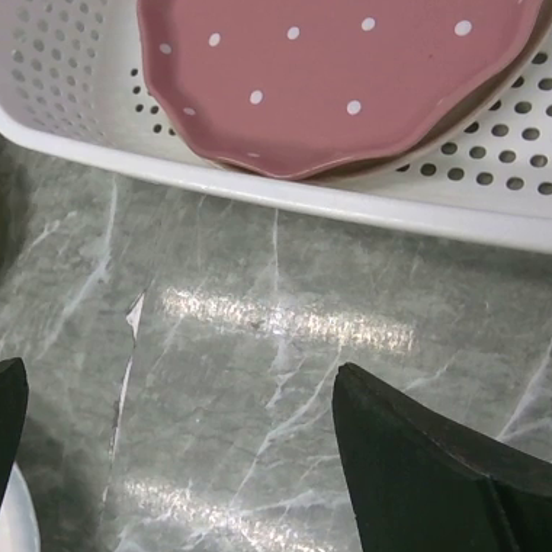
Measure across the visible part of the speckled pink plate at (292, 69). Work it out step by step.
Actual size ≈ 17.0 cm
Opposite edges: (144, 69), (503, 69)
Size in the image = 503 − 144 = 359 px
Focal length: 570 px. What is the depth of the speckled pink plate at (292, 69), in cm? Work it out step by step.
Depth = focal length × actual size / size in the image = 570 × 17.0 / 359 = 27.0 cm
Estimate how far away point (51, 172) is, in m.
0.38
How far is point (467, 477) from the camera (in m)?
0.07
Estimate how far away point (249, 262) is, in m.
0.30
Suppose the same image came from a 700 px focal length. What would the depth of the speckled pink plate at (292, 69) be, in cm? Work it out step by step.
Depth = focal length × actual size / size in the image = 700 × 17.0 / 359 = 33.1 cm
